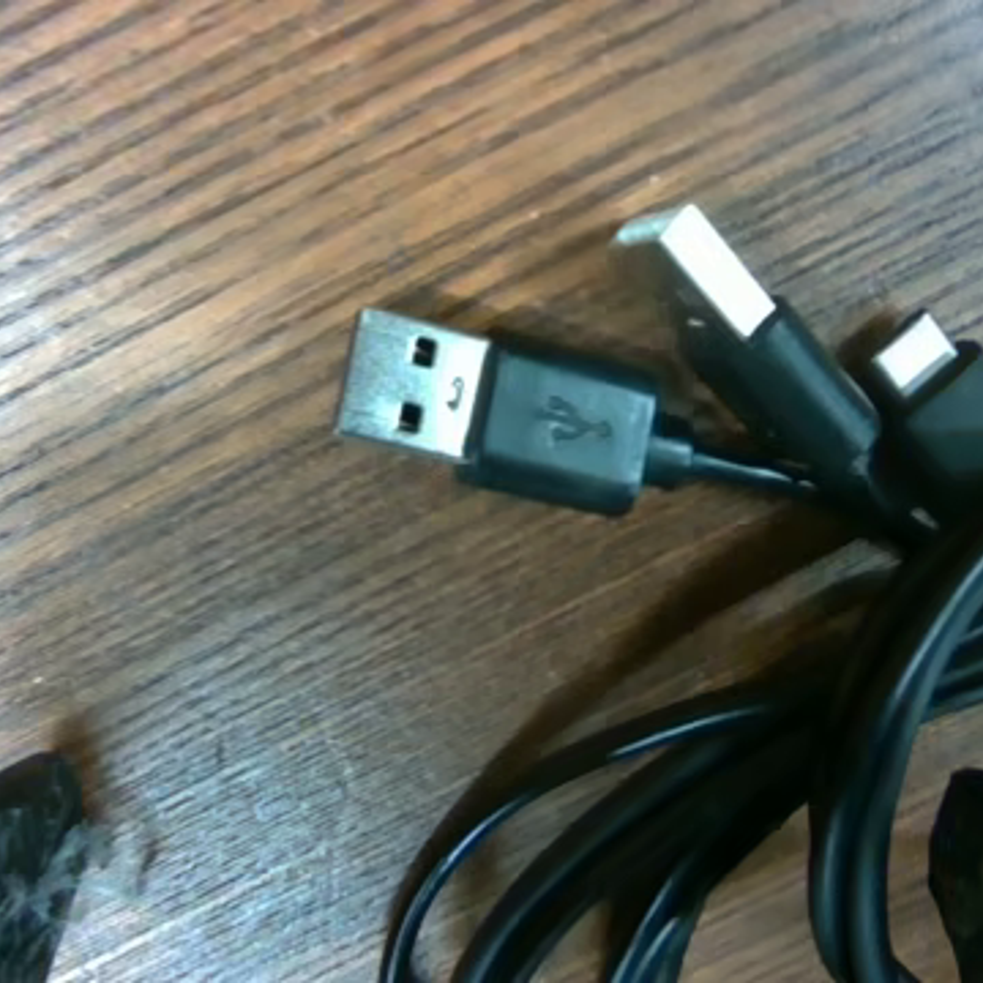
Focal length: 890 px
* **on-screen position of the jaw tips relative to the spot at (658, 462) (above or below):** Below.
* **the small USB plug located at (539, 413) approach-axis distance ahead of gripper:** 0.8cm.
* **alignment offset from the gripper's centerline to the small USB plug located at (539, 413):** 0.3cm right; 4.2cm up.
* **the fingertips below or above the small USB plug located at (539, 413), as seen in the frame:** Below.
